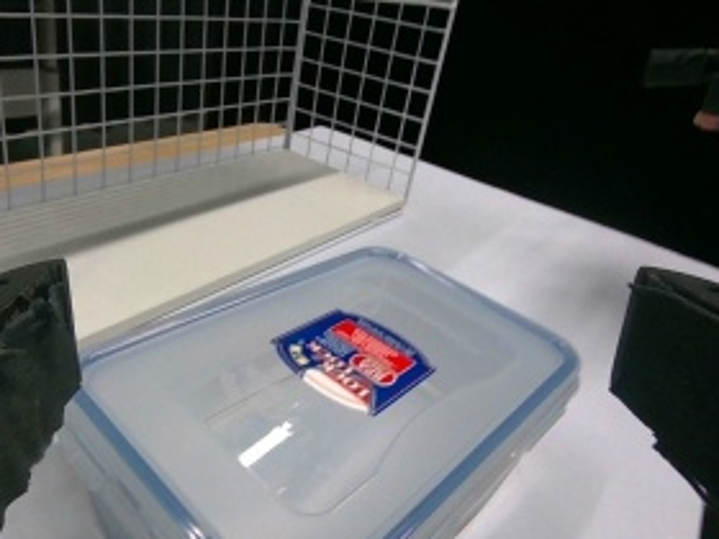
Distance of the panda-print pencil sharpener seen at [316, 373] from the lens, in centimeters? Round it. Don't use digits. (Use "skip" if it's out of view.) skip
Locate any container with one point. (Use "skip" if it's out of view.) [327, 391]
